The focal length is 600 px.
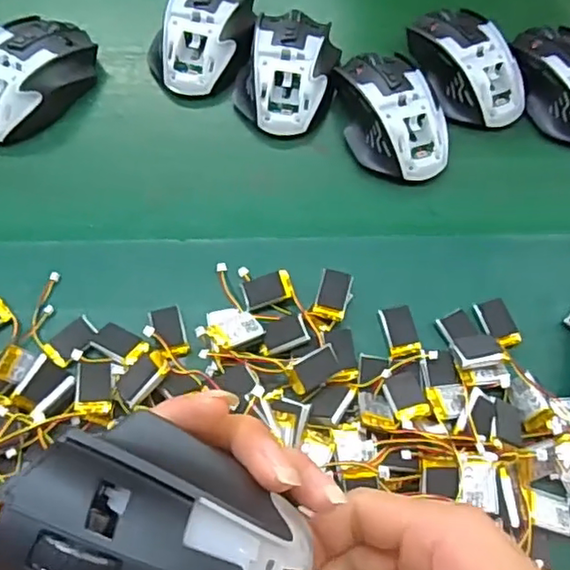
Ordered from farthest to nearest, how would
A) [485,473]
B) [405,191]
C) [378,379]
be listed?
[405,191]
[378,379]
[485,473]

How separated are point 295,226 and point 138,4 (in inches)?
11.29

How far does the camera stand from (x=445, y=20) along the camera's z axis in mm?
483

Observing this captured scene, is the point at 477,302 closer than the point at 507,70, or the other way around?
the point at 477,302

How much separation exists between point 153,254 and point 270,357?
110mm

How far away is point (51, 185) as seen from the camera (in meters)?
0.454

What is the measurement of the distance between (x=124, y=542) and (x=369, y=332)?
0.251 m

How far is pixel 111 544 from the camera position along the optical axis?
0.157m

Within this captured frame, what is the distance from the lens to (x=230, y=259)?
1.329ft

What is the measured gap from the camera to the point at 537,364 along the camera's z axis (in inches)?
14.85

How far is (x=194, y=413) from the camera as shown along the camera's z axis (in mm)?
190

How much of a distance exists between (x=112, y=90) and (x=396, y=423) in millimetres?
343

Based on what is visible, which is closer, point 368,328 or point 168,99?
point 368,328

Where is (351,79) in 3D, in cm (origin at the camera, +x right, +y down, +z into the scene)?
(5.0, -15.4, 44.8)

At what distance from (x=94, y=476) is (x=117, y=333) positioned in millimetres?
221

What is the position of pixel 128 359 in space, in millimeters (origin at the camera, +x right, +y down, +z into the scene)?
(-95, 45, 365)

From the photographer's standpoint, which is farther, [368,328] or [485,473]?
[368,328]

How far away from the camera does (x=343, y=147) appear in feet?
1.523

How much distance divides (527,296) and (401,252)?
0.090 meters

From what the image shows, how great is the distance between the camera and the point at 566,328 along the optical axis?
391 mm

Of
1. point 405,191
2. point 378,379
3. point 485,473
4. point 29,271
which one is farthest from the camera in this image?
point 405,191

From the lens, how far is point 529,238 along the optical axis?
422 millimetres

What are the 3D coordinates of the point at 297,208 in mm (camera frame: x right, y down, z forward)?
(9, -56, 437)
